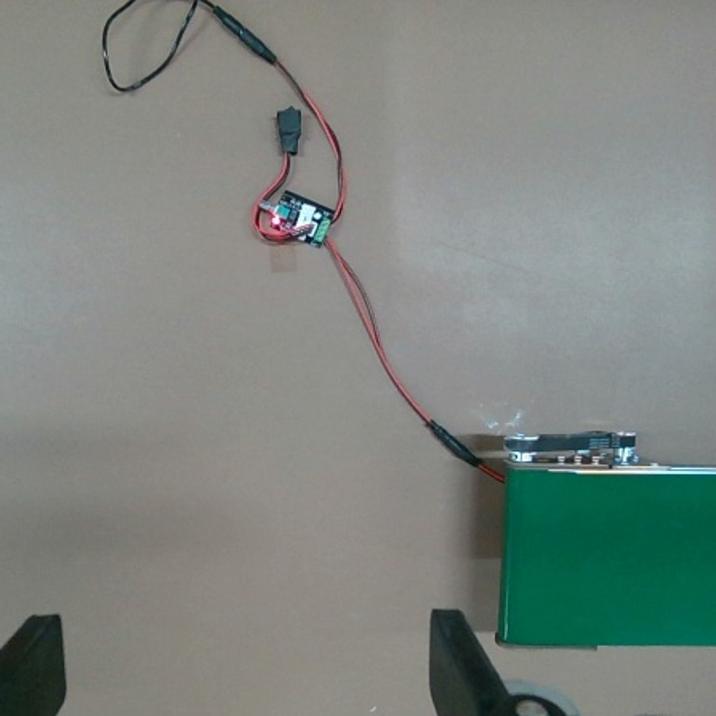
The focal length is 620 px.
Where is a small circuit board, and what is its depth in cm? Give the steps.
Location: (297, 215)
Opposite edges: (276, 208), (328, 230)
Apparent span = √((328 − 276)² + (230 − 208)²) = 56 px
Physical span ≈ 4.9 cm
Distance from the camera = focal length × physical span ÷ apparent span = 620 × 4.9 ÷ 56 = 54.2 cm
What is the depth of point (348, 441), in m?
0.57
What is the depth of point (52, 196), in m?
0.55
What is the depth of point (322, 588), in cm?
58.7
